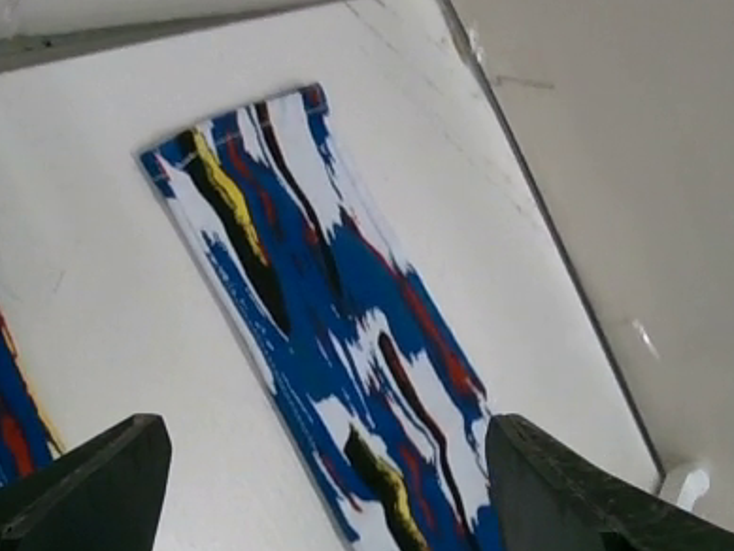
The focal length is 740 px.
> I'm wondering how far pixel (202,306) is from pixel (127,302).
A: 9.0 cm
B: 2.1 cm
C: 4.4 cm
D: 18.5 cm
C
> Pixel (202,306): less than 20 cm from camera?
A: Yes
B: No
B
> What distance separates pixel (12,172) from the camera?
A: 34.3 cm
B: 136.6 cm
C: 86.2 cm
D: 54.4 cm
A
